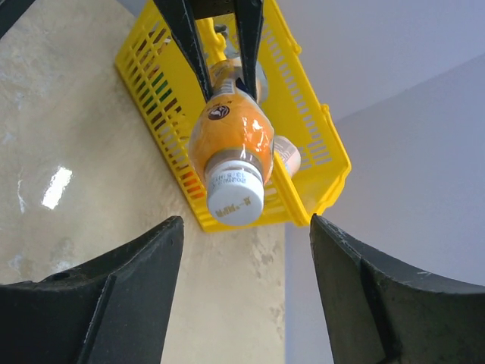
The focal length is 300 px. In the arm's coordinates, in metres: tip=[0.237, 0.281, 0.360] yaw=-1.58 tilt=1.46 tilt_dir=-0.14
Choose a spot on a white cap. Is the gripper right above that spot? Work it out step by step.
White cap: at (235, 199)
Where the gripper would land: (19, 299)
Offset right in the image: about -0.003 m
Offset up in the image: about 0.014 m
Image right, in the arm's axes = (cos(yaw), sin(yaw)) = (cos(-1.58), sin(-1.58)) = (-0.009, -1.000)
Image up, in the arm's axes = (-sin(yaw), cos(yaw)) = (1.000, -0.009)
Move = offset right * image right + offset up * image up = -0.003 * (-0.009, -1.000) + 0.014 * (1.000, -0.009) = (0.014, 0.003) m
Goal = tip + move = (0.237, 0.281) + (0.014, 0.003) = (0.251, 0.284) m
Length of the move = sqrt(0.014^2 + 0.003^2) = 0.014 m
Lined up (within 0.02 m)? 0.014 < 0.02, so yes
